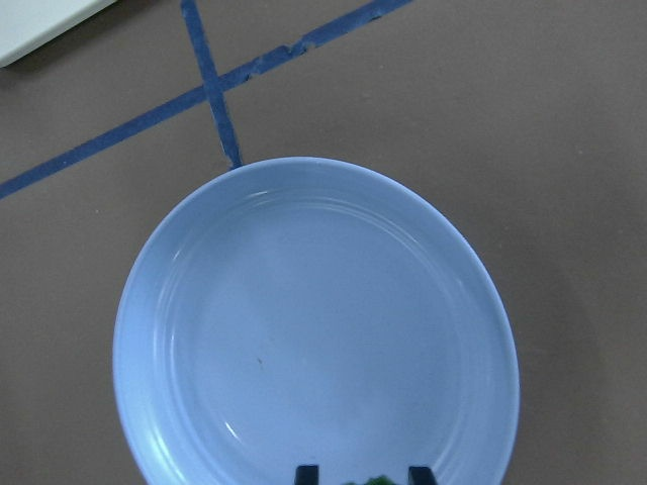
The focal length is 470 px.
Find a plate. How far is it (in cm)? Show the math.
Location: (302, 332)
Edges: (116, 321), (507, 321)
Size in pixels = 507 - 116 = 391 px
Actual size: about 19.5 cm
Depth = focal length * actual size / size in pixels = 470 * 19.5 / 391 = 23.4 cm
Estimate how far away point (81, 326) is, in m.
0.290
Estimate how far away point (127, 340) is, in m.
0.251
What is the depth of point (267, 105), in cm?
25.3
